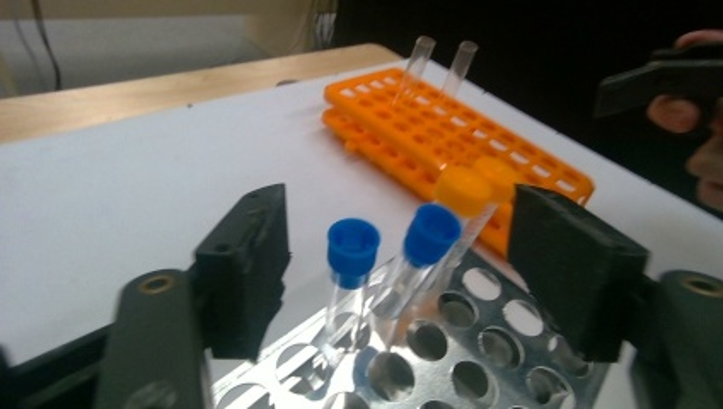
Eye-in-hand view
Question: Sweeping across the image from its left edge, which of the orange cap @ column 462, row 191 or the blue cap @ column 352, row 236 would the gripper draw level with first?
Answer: The blue cap.

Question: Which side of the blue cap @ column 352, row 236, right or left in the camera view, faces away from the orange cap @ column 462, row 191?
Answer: Left.

